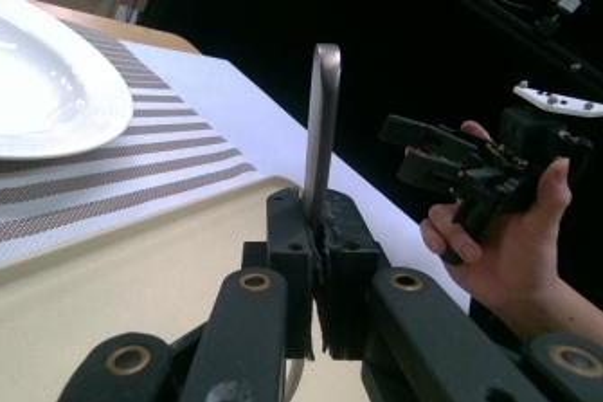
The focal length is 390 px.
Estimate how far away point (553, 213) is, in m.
0.288
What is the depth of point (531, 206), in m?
0.300
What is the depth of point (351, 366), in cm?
25.7
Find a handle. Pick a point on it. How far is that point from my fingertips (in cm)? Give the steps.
Where the fingertips would meet: at (301, 223), depth ≈ 11.2 cm
Handle: at (323, 127), depth ≈ 8.4 cm
Forward = object depth − fingertip depth = 8.4 − 11.2 = -2.8 cm
Right of the fingertips ≈ 0.2 cm
Down from the fingertips ≈ -2.1 cm
Total distance = √(forward² + right² + down²) = √((-2.8)² + 0.2² + (-2.1)²) = 3.5 cm
